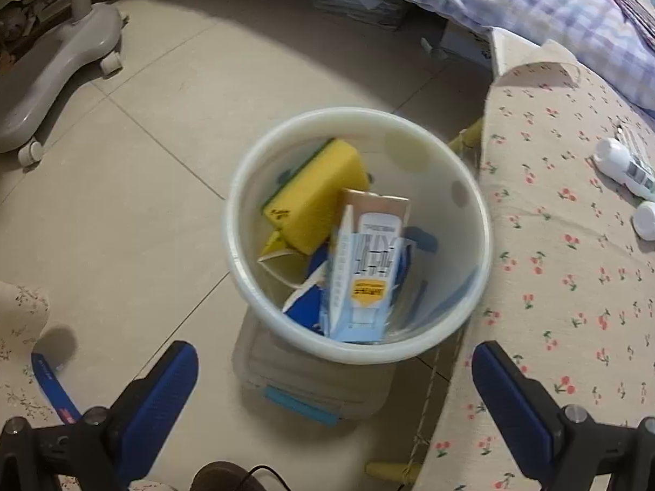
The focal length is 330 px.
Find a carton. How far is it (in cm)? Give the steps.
Location: (367, 269)
Edge pixels: (329, 258), (398, 277)
Size in pixels = √((398 - 329)² + (277 - 258)²) = 72 px
Actual size ≈ 5.6 cm
Distance from the camera = focal length × actual size / size in pixels = 330 × 5.6 / 72 = 25.7 cm
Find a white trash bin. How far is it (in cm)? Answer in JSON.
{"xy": [461, 307], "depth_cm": 20.0}
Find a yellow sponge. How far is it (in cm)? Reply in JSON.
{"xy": [318, 188], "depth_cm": 24.8}
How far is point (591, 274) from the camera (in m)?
0.20
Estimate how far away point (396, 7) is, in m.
0.72
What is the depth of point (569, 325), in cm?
18.8
